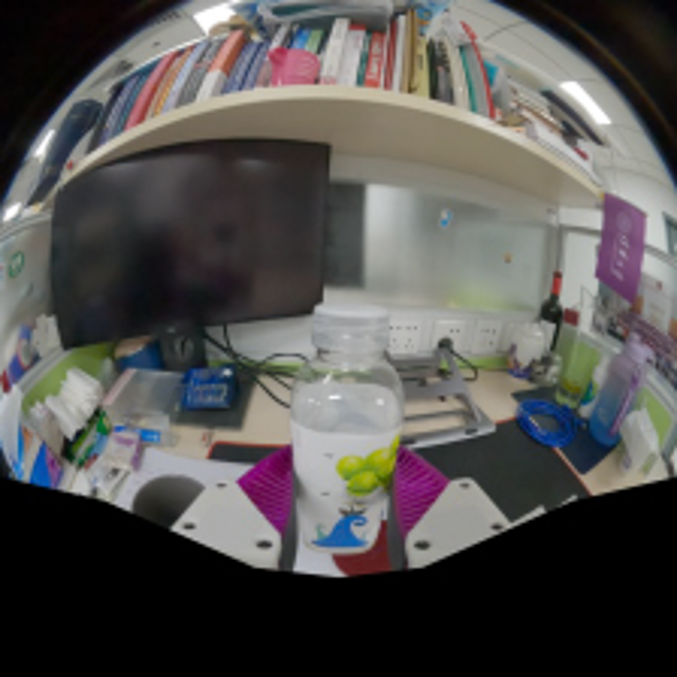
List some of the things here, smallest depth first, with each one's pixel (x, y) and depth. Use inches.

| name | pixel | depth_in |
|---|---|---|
| black computer monitor | [191, 234] | 13.3 |
| blue packet | [204, 388] | 16.6 |
| dark wine bottle | [551, 309] | 19.6 |
| white power socket | [403, 333] | 22.0 |
| white power socket | [457, 330] | 22.1 |
| white power socket | [488, 333] | 22.4 |

